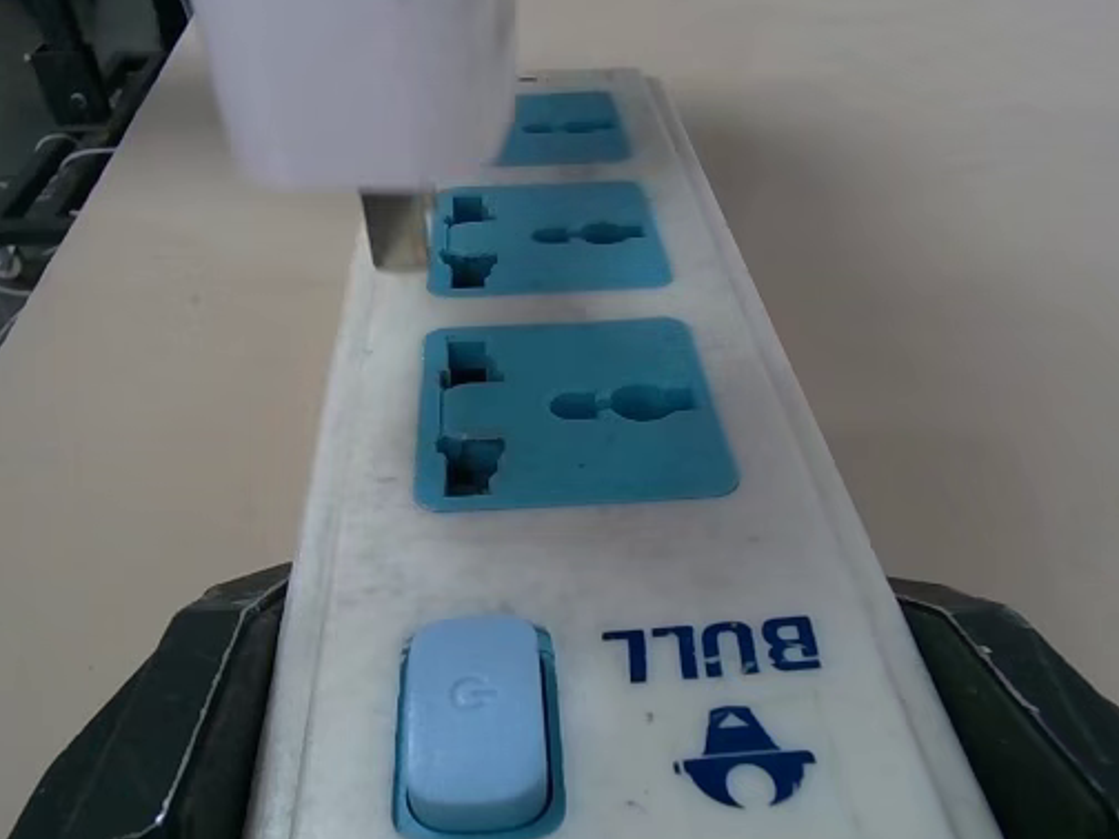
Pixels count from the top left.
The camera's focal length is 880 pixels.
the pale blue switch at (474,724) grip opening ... 1 centimetre
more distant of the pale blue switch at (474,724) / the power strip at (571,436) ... The power strip
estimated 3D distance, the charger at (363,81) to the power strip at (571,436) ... 4 centimetres
